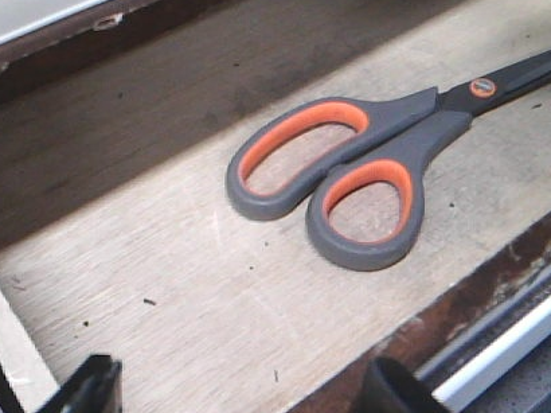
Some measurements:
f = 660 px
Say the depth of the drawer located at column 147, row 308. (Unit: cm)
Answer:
23.2
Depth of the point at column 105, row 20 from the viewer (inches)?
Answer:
7.6
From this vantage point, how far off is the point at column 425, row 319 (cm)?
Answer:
14.9
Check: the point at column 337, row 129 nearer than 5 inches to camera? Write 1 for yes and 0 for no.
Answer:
0
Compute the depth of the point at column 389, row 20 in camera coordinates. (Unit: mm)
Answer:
348
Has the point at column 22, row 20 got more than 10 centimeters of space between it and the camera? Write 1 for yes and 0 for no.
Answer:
1
